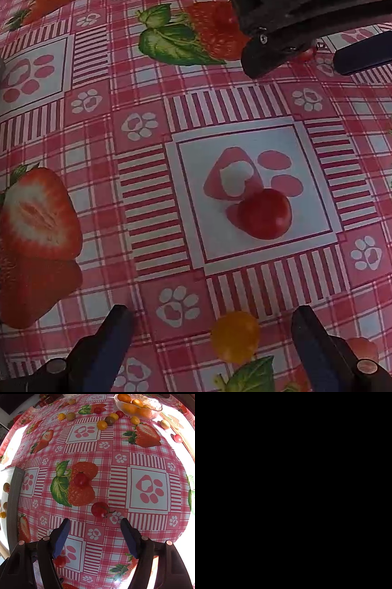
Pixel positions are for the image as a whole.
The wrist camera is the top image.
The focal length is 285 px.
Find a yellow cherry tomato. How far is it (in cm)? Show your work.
Location: (235, 337)
Opposite edges: (210, 332), (259, 341)
Size in pixels = √((259 - 210)² + (341 - 332)²) = 50 px
Actual size ≈ 2.0 cm
Distance = focal length × actual size / size in pixels = 285 × 2.0 / 50 = 11.4 cm
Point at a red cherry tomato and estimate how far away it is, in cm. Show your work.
Location: (264, 214)
Opposite edges: (241, 230), (288, 200)
Size in pixels = √((288 - 241)² + (230 - 200)²) = 56 px
Actual size ≈ 2.4 cm
Distance = focal length × actual size / size in pixels = 285 × 2.4 / 56 = 12.2 cm
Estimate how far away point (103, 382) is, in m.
0.079
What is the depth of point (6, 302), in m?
0.119
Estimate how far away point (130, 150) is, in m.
0.138
